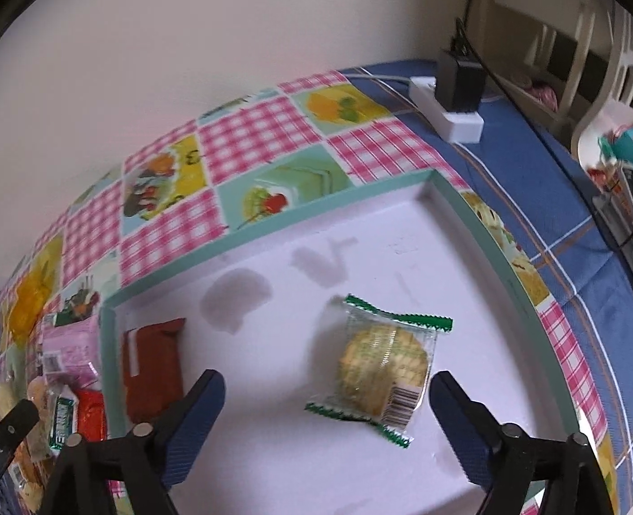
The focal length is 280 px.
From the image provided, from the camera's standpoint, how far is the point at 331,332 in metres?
0.171

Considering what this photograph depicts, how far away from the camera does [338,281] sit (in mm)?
189

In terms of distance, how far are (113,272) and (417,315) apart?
289 millimetres

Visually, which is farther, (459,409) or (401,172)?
(401,172)

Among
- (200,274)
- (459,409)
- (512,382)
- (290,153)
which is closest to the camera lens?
(459,409)

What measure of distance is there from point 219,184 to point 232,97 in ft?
0.607

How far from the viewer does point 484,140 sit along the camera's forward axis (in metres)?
0.254

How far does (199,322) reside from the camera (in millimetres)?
188

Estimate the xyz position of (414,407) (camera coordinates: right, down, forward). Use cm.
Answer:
(5.2, 7.7, 12.2)

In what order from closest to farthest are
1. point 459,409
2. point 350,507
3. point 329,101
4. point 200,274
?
point 459,409
point 350,507
point 200,274
point 329,101

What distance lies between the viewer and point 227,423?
0.148m

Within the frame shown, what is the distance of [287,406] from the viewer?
0.151 metres

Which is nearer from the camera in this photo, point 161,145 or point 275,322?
point 275,322

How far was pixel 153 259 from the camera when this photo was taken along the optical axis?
232 millimetres

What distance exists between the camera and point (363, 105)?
306 mm

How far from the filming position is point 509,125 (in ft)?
0.890

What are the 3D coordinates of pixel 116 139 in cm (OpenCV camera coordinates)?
(-29.3, -18.7, 30.3)

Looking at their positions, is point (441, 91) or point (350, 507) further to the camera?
point (441, 91)

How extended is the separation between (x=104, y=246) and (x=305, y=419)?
0.959 ft

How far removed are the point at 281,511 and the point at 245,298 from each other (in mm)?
149

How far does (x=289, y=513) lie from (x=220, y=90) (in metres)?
0.471

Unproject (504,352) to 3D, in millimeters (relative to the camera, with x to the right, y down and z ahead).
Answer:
(125, 58, 144)

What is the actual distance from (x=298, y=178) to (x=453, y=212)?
13.9 cm
